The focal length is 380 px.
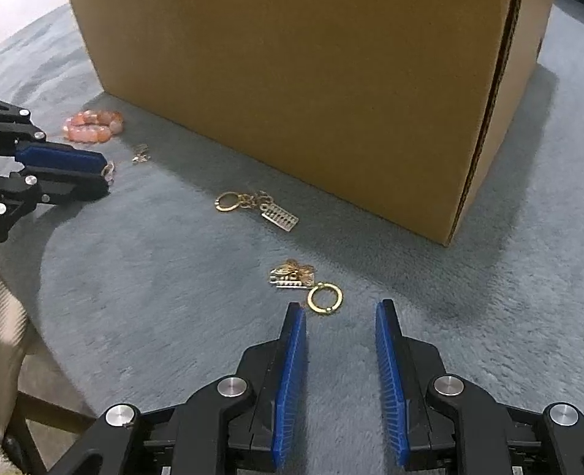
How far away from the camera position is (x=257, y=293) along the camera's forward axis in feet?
0.487

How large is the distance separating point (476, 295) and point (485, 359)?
27 mm

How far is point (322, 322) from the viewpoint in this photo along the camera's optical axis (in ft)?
0.451

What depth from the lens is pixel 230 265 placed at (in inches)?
6.23

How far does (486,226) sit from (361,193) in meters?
0.059

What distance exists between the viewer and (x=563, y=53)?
0.240 m

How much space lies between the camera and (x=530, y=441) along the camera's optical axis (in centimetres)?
6.1

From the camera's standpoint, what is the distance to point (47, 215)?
0.197 metres

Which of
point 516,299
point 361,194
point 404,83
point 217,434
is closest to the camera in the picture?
point 217,434

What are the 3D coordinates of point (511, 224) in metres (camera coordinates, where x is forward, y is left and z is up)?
(0.152, -0.100, 0.006)

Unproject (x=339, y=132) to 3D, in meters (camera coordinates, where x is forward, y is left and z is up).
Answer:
(0.139, -0.017, 0.040)

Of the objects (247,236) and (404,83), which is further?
(247,236)

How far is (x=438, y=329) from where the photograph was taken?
12.9 cm

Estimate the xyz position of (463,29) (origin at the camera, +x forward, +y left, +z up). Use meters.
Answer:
(0.077, -0.042, 0.053)

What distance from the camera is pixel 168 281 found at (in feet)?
0.517

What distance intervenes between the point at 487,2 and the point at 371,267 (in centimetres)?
10.7

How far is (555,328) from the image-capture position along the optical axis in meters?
0.120

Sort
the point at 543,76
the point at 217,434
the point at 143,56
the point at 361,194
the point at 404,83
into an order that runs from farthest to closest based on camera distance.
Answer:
the point at 543,76, the point at 143,56, the point at 361,194, the point at 404,83, the point at 217,434

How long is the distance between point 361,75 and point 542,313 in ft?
0.376

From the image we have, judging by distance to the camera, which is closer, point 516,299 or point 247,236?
point 516,299

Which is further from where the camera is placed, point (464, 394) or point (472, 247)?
point (472, 247)

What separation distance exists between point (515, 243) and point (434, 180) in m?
0.057

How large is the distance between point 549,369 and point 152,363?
0.152 metres
